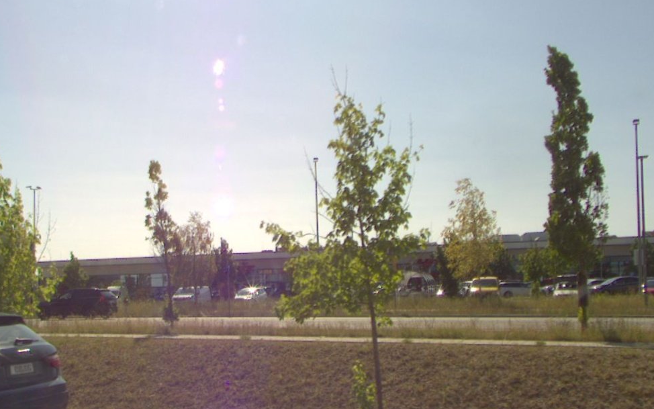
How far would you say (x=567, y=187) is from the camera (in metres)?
18.0

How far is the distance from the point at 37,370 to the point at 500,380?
9.36m

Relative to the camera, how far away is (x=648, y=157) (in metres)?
35.1

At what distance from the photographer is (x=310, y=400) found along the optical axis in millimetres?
13223

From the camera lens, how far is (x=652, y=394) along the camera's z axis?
12082mm

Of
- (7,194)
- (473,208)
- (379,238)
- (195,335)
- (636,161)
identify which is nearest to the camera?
(379,238)

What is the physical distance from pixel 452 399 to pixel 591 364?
2661mm

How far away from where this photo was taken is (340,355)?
14.7 metres

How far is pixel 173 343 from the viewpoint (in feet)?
53.5

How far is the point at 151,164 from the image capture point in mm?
22271

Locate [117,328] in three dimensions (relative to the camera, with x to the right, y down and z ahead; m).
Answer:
(-6.86, 3.90, 20.77)

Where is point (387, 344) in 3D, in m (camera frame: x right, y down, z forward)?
(1.37, 3.08, 15.27)

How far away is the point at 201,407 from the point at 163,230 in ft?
32.0

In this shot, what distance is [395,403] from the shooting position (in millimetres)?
12903

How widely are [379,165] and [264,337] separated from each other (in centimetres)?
878

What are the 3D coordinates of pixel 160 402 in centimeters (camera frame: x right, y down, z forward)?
(-359, 413, 1369)

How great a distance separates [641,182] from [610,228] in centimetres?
1934

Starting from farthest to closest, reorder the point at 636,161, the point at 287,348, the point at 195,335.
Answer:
the point at 636,161 > the point at 195,335 > the point at 287,348

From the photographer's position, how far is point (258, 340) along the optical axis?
16.1 meters

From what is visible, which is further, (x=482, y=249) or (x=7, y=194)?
(x=482, y=249)

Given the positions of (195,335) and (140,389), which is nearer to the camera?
(140,389)

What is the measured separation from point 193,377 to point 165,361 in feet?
3.95

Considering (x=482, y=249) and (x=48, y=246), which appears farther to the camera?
(x=482, y=249)
